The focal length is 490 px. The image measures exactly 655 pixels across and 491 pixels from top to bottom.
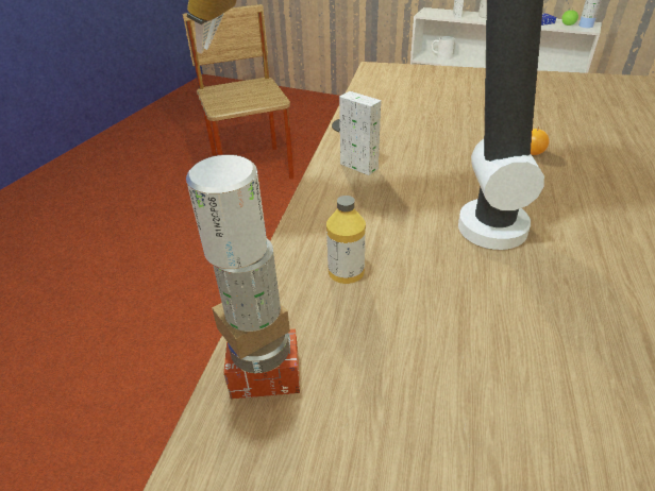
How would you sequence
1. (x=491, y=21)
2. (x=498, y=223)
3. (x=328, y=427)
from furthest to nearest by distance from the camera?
(x=498, y=223) > (x=491, y=21) > (x=328, y=427)

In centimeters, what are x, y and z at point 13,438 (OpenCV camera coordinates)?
(-105.0, 64.5, 164.3)

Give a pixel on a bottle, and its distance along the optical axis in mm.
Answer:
[346, 242], 838 mm

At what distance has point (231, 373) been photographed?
681 mm

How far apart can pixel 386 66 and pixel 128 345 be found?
1447mm

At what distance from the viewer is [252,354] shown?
0.658 metres

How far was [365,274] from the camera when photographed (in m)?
0.917

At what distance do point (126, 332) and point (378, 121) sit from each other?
1422 mm

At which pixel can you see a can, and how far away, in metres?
(228, 210), 0.505 metres

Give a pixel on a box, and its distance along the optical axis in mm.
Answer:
[359,132], 1134 mm

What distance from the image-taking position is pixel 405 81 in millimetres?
1643

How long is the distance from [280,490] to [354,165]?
2.564 ft

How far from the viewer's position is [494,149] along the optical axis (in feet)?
2.834

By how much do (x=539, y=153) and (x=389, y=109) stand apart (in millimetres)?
459

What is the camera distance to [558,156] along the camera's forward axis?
123.1 cm

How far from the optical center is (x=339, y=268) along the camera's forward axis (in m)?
0.879

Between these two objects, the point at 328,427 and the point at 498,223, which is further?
the point at 498,223

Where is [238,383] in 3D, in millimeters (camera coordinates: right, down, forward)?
(-126, 195, 696)

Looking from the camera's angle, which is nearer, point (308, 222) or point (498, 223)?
point (498, 223)

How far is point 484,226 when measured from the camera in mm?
962
